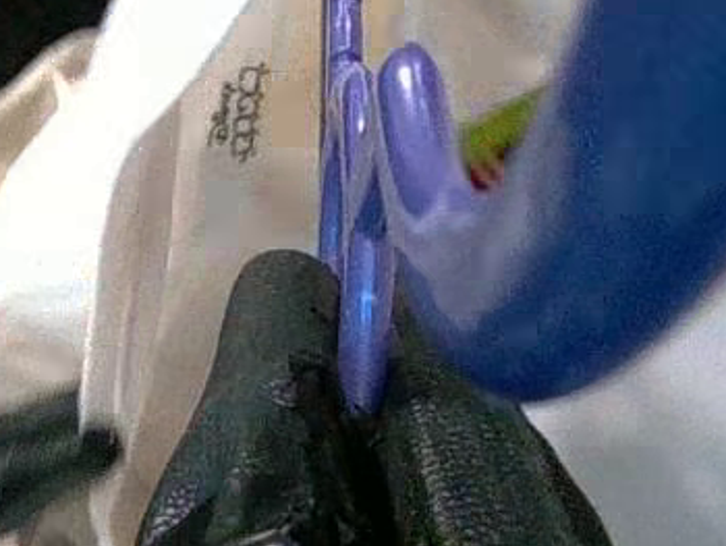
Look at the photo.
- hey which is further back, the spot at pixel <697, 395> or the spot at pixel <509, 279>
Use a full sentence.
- Of the spot at pixel <697, 395> and the spot at pixel <509, 279>, the more remote from the camera is the spot at pixel <697, 395>.
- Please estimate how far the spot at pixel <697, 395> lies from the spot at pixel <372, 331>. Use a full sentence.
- The direct distance between the spot at pixel <697, 395> and the spot at pixel <372, 331> works out to 17 cm.
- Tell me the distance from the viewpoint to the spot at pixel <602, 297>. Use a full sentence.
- The spot at pixel <602, 297> appears at a camera distance of 7 cm.
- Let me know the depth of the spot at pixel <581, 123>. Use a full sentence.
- From the lens, the spot at pixel <581, 123> is about 6 cm away.
